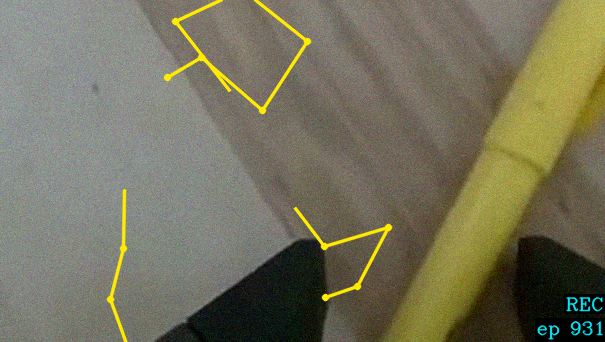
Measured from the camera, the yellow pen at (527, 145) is 0.099 m away.
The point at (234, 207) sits 0.111 m from the camera.
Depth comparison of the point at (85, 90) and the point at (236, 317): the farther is the point at (85, 90).
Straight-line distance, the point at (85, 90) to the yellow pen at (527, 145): 0.071 m.
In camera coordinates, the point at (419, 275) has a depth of 0.102 m.
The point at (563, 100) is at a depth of 0.099 m.
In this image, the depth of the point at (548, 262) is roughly 0.092 m.
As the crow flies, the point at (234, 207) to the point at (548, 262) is 0.048 m.
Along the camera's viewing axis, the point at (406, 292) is 0.107 m out.
